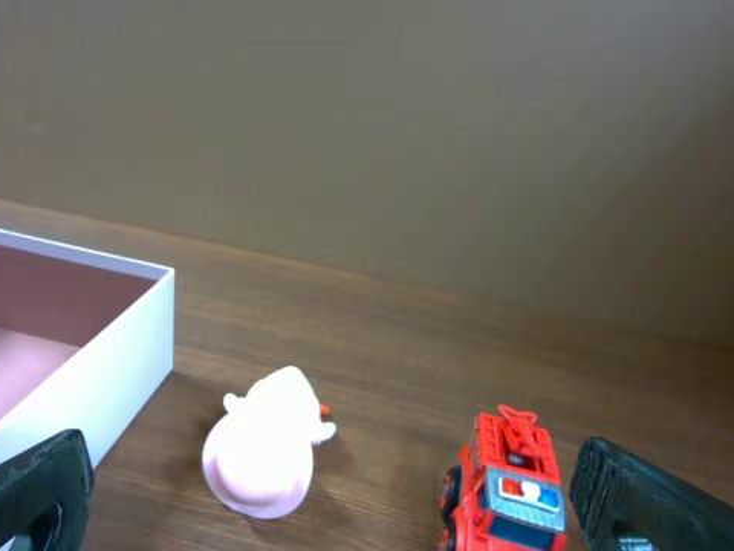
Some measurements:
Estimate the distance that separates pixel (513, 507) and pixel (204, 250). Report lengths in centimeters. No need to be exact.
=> 48 cm
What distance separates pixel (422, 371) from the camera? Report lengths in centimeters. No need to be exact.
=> 47 cm
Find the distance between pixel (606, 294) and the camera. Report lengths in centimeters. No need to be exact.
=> 63 cm
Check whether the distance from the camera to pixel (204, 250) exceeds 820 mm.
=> nope
